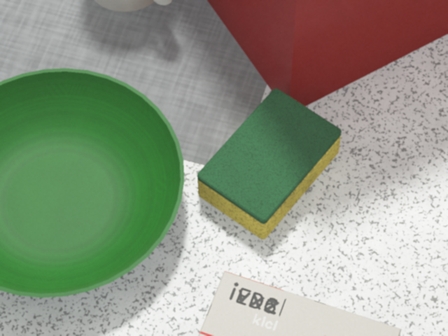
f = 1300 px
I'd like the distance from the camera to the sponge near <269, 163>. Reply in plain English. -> The depth of the sponge near <269, 163> is 96.3 centimetres.
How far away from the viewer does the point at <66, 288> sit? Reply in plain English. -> Relative to the camera, the point at <66, 288> sits at a depth of 92.4 centimetres.
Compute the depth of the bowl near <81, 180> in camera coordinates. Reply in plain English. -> The distance from the camera to the bowl near <81, 180> is 99.0 centimetres.
